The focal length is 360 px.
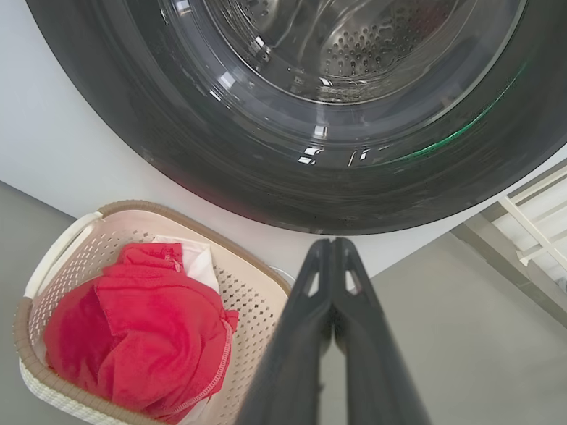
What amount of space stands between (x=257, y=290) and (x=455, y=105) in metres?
0.37

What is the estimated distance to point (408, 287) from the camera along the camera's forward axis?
1.10 metres

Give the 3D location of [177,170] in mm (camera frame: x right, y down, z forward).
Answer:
(-119, -48, 418)

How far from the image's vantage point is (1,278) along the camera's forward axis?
448 millimetres

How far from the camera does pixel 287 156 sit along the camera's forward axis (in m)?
0.41

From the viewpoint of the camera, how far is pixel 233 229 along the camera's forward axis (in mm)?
499

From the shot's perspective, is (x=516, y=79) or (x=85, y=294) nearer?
(x=516, y=79)

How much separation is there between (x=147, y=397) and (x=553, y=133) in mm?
462

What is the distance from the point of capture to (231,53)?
0.39 m

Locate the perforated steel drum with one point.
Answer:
(360, 48)

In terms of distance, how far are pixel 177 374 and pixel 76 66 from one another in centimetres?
31.5

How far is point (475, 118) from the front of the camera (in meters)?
0.33

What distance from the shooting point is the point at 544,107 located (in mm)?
287

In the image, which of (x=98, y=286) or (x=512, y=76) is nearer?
(x=512, y=76)

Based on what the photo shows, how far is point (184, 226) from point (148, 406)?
215mm

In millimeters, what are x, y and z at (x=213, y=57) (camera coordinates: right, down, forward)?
(-72, -163, 381)

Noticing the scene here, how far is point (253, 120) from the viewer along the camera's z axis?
409mm
